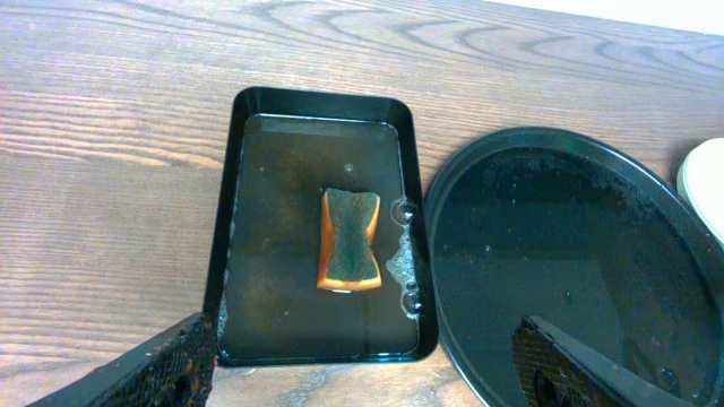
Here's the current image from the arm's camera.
- estimated 3D distance, the orange-green sponge at (351,239) to the small rectangular black tray at (226,226): 11.5 centimetres
- the orange-green sponge at (351,239) grasp width: 4.8 centimetres
- the orange-green sponge at (351,239) longest visible dimension: 9.3 centimetres
